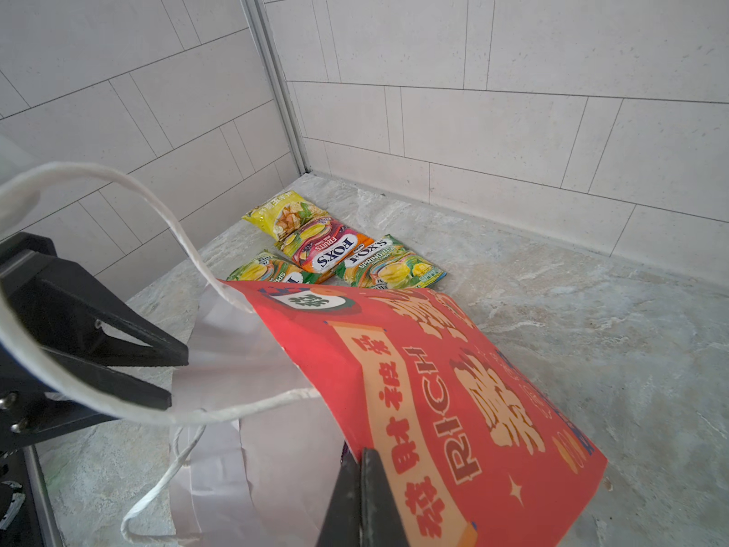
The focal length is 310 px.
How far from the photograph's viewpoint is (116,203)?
0.63 metres

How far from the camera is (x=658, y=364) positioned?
14.04 inches

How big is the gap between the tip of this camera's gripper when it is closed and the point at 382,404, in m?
0.02

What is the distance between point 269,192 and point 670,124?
0.81 m

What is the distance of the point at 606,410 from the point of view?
1.094 ft

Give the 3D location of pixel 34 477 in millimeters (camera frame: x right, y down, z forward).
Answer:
(-447, 257, 395)

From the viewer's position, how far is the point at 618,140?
41.5 centimetres

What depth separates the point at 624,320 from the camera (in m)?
0.40

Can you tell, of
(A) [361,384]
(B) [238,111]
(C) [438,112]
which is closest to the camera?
(A) [361,384]

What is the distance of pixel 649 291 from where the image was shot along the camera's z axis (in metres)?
0.42

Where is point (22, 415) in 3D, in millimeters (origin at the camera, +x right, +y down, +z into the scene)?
(-181, 70, 156)

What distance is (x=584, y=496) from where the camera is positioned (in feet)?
0.52

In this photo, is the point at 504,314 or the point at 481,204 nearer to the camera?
the point at 504,314

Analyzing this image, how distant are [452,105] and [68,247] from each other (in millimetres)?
756

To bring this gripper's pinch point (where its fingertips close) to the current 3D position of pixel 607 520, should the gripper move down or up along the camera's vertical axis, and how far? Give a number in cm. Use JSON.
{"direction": "down", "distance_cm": 15.6}

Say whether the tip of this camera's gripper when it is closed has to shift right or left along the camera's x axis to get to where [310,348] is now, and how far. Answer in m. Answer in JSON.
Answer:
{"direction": "left", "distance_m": 0.021}

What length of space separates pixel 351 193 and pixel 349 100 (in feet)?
0.59

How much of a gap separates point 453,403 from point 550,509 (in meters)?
0.06

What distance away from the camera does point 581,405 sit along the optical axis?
1.119ft

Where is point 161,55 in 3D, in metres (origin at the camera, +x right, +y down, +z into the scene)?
(-0.391, -0.390, 0.609)

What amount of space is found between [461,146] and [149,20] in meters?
0.61

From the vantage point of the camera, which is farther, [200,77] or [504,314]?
[200,77]

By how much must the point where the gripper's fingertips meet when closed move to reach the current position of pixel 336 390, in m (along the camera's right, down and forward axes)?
(-0.010, -0.018, 0.012)

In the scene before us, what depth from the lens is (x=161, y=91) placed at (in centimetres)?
62.5

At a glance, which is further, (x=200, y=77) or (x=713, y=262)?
(x=200, y=77)

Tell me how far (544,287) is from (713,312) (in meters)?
0.19

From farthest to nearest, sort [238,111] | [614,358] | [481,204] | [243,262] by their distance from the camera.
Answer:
[238,111] > [243,262] > [481,204] > [614,358]
